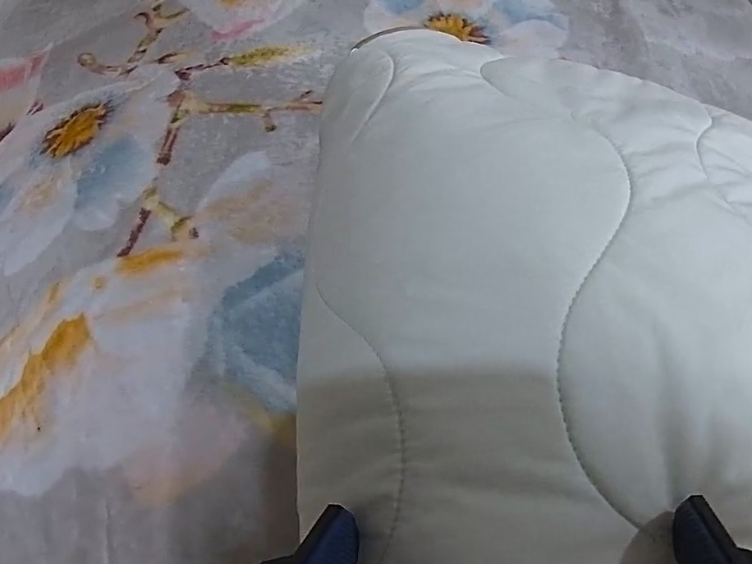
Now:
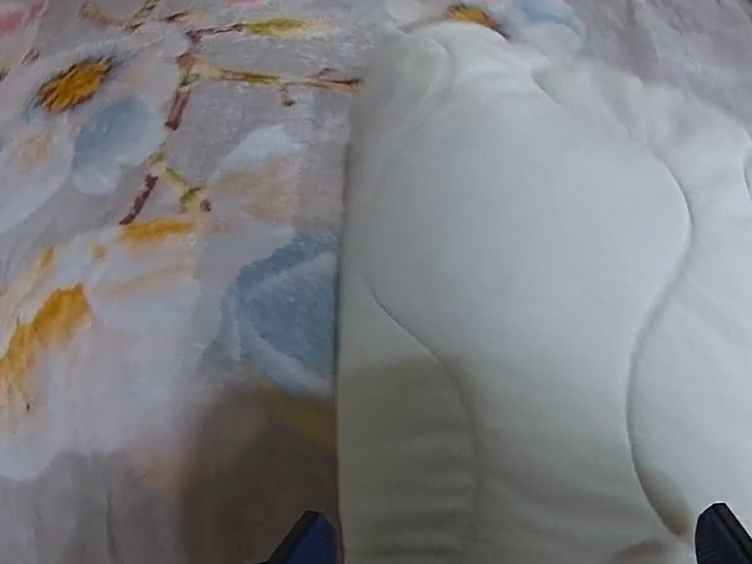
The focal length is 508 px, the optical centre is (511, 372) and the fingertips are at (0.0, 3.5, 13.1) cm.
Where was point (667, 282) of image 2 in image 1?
[603, 252]
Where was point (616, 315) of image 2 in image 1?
[546, 288]
